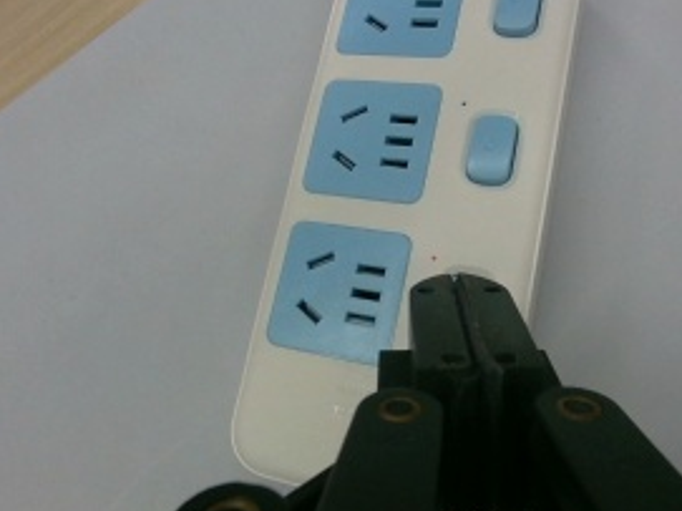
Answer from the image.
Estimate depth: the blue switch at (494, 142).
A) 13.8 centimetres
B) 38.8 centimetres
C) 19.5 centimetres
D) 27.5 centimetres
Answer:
A) 13.8 centimetres
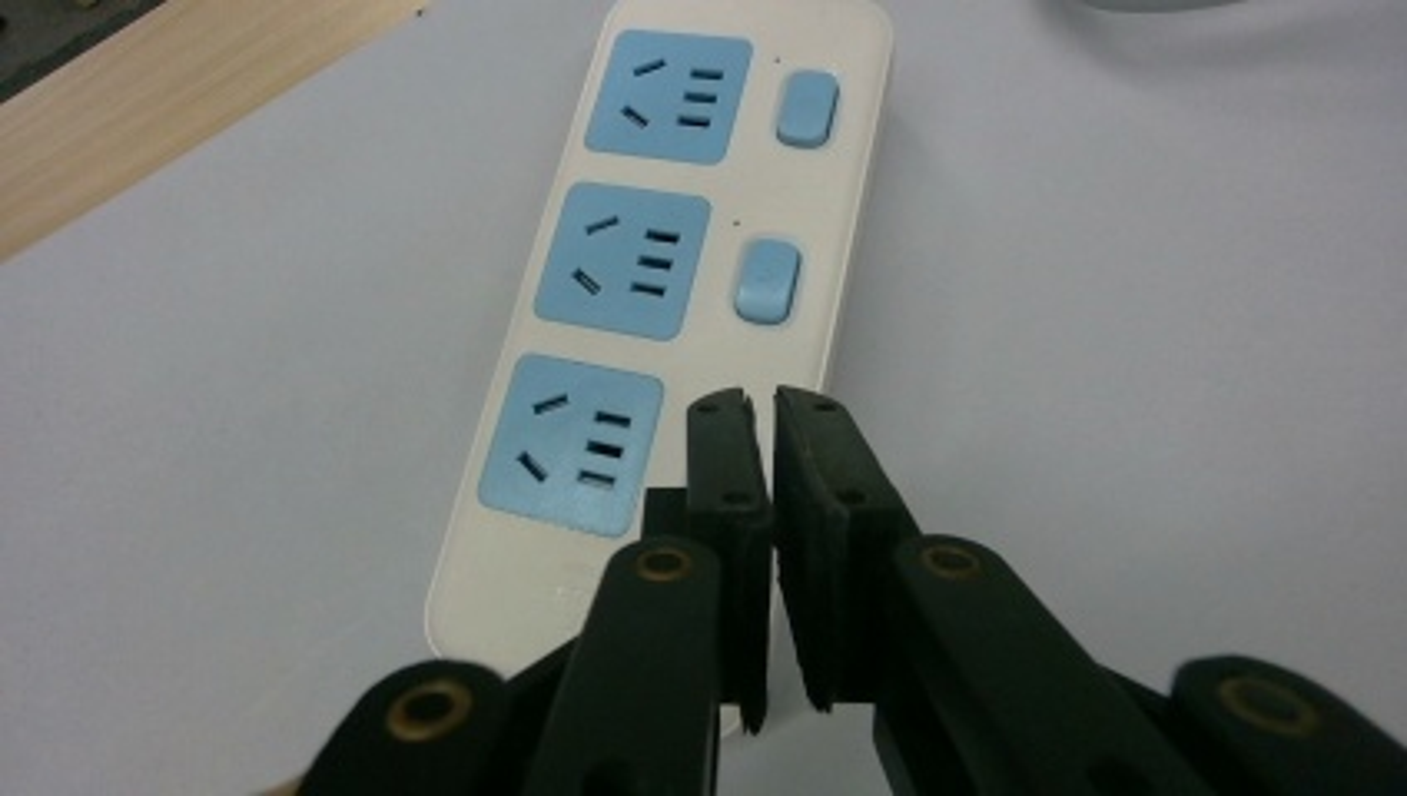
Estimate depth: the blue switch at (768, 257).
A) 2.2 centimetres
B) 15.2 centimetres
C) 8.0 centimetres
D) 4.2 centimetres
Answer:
B) 15.2 centimetres
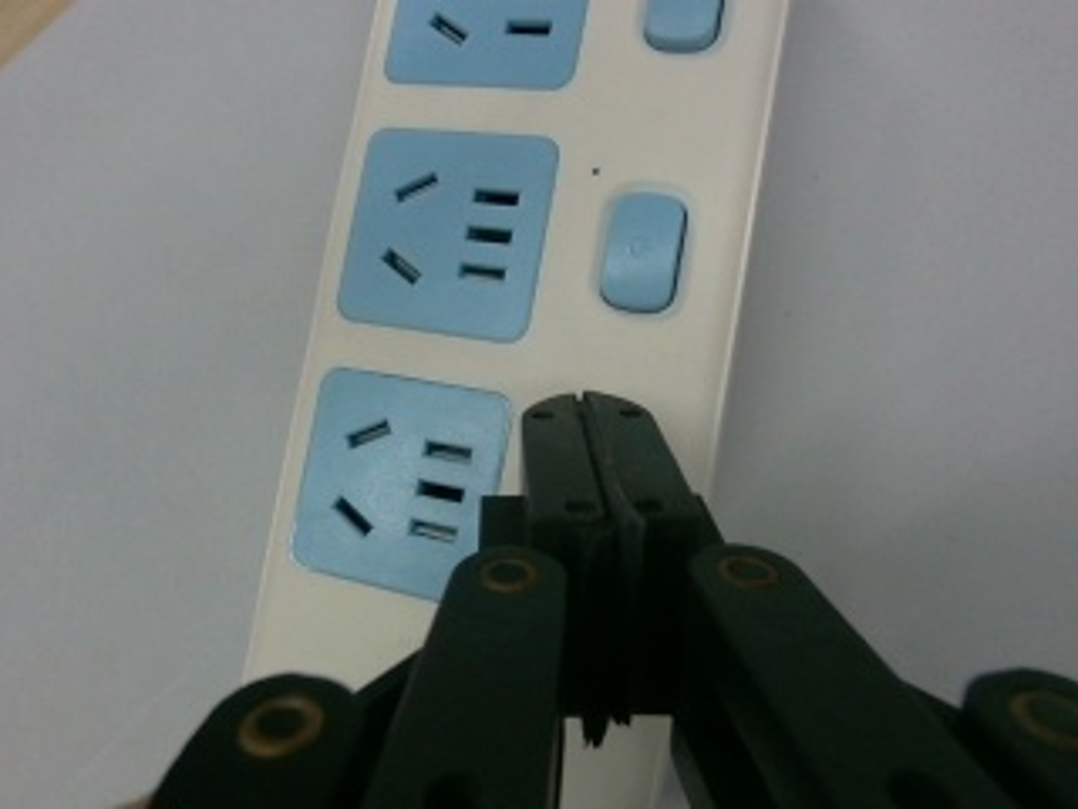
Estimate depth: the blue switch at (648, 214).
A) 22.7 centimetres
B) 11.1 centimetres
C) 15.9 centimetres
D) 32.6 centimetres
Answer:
B) 11.1 centimetres
